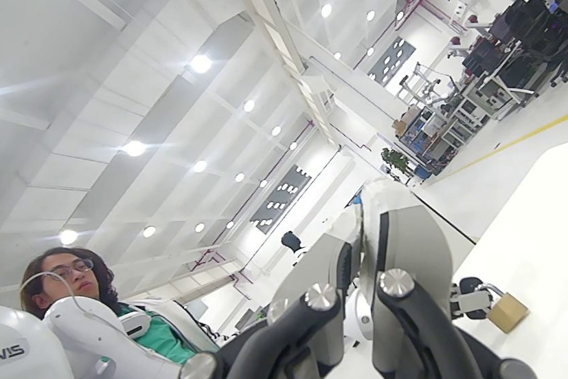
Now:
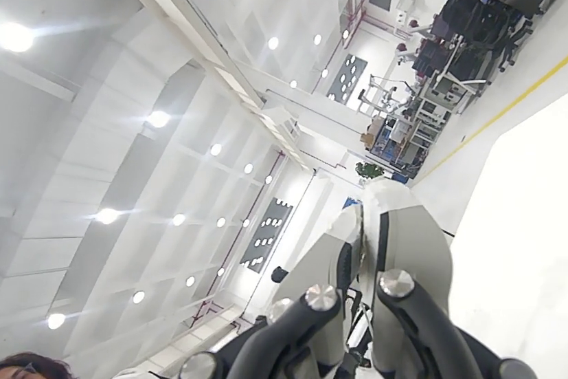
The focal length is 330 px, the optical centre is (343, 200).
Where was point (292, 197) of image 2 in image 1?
[313, 168]
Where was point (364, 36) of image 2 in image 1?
[418, 21]
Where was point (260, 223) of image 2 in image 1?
[276, 187]
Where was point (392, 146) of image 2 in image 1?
[422, 139]
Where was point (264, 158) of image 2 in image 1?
[293, 124]
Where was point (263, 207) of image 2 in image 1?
[282, 171]
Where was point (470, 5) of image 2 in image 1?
[536, 12]
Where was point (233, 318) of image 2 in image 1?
[232, 271]
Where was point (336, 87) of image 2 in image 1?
[378, 68]
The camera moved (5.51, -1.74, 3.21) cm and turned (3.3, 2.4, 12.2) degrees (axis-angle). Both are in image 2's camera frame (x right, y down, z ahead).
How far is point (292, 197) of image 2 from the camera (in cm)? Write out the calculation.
Match in image 1: (313, 168)
Lens distortion: small
With the camera's turn undone = (313, 168) rotated by (-3.3, -2.4, -12.2) degrees = (295, 195)
Shift in x = 295 − 292 = 3 px, too small to triangulate
Estimated depth ≈ 660.5 cm
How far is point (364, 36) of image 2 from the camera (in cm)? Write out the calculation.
Match in image 1: (418, 21)
Lens distortion: small
With the camera's turn undone = (418, 21) rotated by (-3.3, -2.4, -12.2) degrees = (366, 36)
Shift in x = 366 − 364 = 2 px, too small to triangulate
Estimated depth ≈ 652.3 cm
